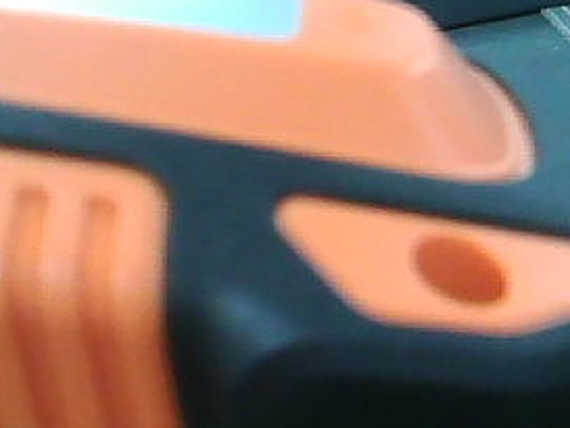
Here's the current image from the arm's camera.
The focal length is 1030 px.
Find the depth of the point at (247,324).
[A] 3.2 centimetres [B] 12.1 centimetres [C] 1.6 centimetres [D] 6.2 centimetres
[D]

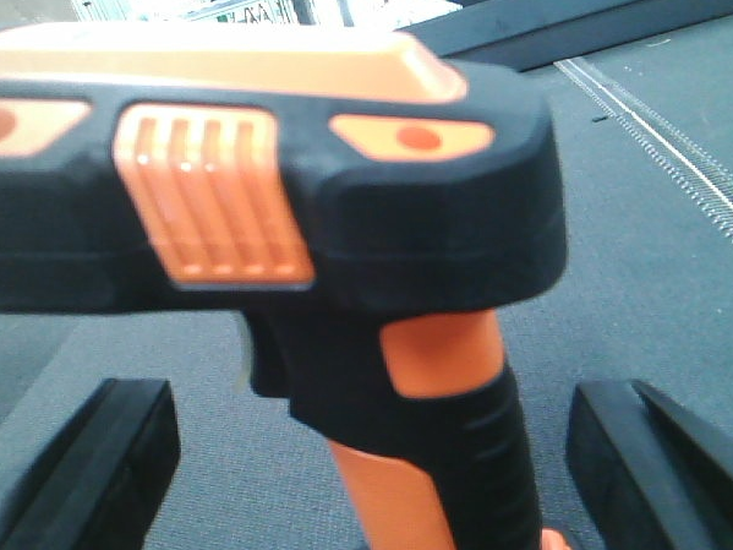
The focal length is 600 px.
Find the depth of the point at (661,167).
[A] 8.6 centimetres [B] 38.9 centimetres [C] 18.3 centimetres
[B]

